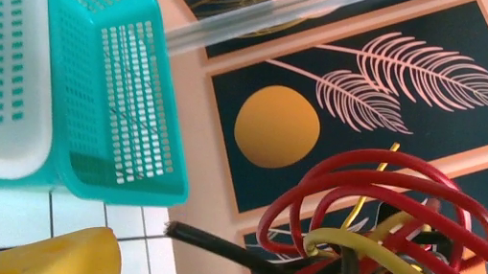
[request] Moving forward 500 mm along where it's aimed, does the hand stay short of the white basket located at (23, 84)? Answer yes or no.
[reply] no
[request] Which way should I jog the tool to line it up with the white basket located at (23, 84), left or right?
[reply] left
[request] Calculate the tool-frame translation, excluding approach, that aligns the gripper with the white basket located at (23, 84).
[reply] 225 mm left; 45 mm down
